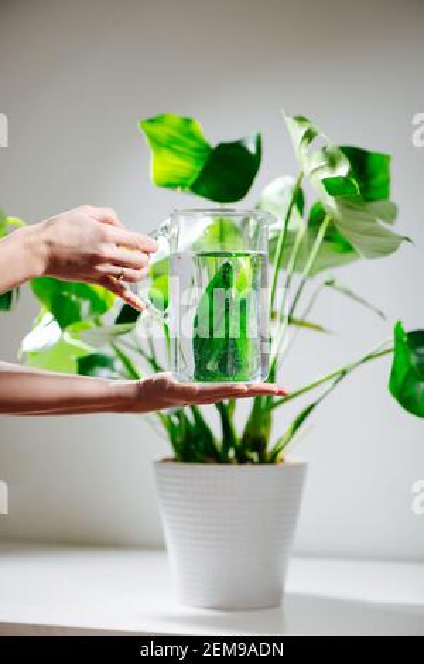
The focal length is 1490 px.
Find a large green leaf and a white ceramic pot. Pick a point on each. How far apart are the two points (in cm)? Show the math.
Large green leaf: pixel (348, 188), depth ~ 186.0 cm
White ceramic pot: pixel (229, 530), depth ~ 199.5 cm
Difference across the image ~ 47.0 cm
Depth difference = 199.5 - 186.0 = 13.5 cm
Total distance = sqrt(difference across the image**2 + depth difference**2) = sqrt(47.0**2 + 13.5**2) = 48.9 cm
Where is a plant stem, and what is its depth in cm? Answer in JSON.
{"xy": [283, 239], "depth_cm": 200.6}
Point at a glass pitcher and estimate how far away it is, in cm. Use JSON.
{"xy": [216, 294], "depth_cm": 148.4}
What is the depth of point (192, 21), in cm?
252.1
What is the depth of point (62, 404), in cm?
161.4
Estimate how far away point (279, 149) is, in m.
2.458
